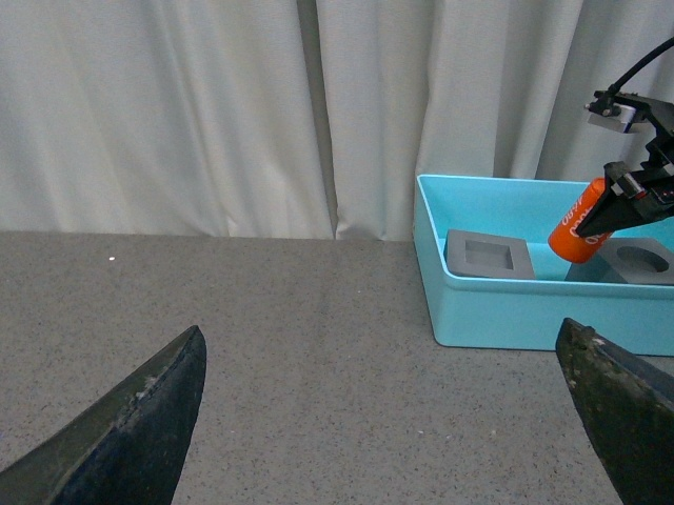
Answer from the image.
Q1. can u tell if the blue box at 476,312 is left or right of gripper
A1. Right, I think.

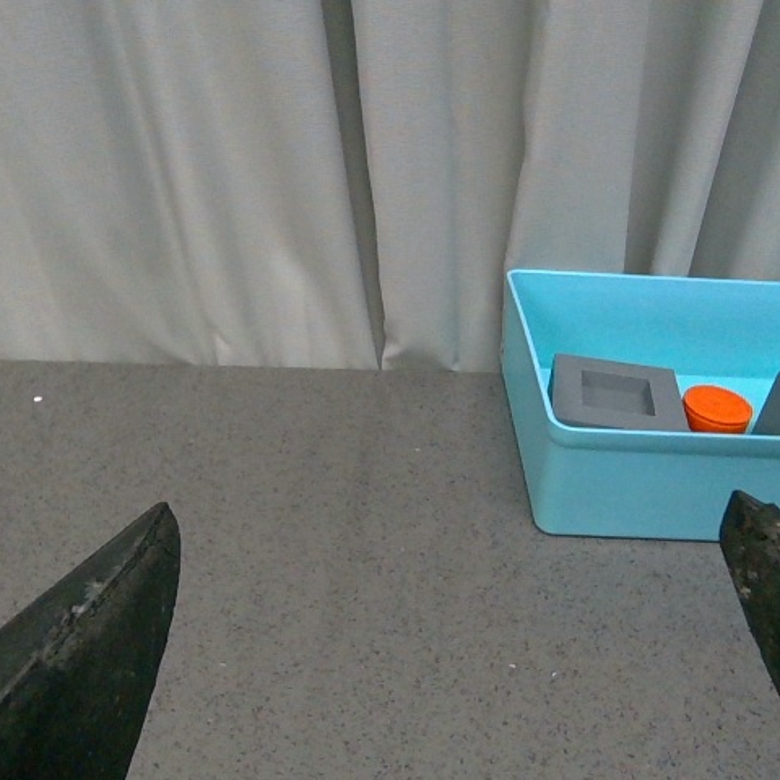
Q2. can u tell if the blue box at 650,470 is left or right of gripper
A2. Right, I think.

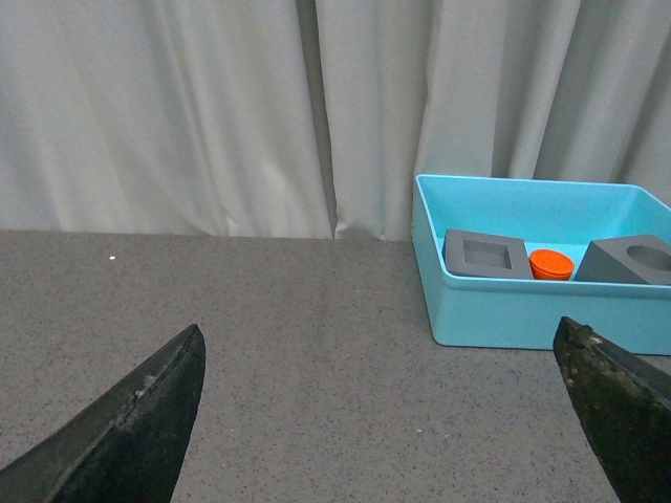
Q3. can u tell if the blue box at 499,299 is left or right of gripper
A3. Right, I think.

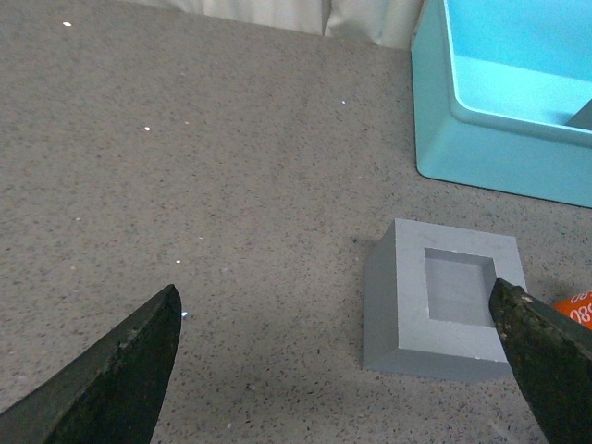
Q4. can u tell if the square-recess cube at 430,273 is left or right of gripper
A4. Right, I think.

